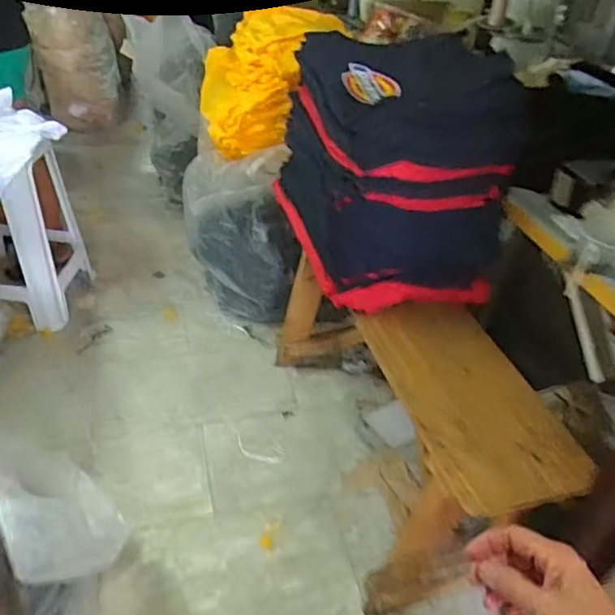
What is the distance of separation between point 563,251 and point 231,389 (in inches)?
40.03

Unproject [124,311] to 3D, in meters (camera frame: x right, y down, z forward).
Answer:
(-0.658, 0.016, 2.020)

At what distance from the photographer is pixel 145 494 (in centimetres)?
141.9

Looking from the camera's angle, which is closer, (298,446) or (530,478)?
(530,478)

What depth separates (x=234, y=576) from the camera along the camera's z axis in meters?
1.279

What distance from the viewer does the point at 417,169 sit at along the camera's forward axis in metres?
1.127

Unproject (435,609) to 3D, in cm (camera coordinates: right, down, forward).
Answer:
(27.8, 65.7, 122.1)

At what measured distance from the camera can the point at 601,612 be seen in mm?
400

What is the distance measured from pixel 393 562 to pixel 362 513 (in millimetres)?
296

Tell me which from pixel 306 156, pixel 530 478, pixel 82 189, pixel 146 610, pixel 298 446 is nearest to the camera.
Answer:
pixel 530 478

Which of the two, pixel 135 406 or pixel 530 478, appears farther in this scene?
pixel 135 406

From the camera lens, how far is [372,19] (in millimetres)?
1737

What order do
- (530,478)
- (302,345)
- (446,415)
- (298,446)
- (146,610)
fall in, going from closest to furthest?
(530,478), (446,415), (146,610), (298,446), (302,345)

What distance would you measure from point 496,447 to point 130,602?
83.1 centimetres

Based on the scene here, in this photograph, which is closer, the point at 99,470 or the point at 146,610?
the point at 146,610

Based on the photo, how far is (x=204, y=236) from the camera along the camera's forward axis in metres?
1.901

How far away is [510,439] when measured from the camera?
103.5 centimetres

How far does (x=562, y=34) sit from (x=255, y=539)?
179.2cm

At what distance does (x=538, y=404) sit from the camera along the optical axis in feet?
3.651

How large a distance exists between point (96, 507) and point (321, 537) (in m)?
0.543

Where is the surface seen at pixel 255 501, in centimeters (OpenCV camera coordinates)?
(-13.2, 49.0, 142.3)

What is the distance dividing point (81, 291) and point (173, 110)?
1012 millimetres

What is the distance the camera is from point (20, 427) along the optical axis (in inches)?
57.73
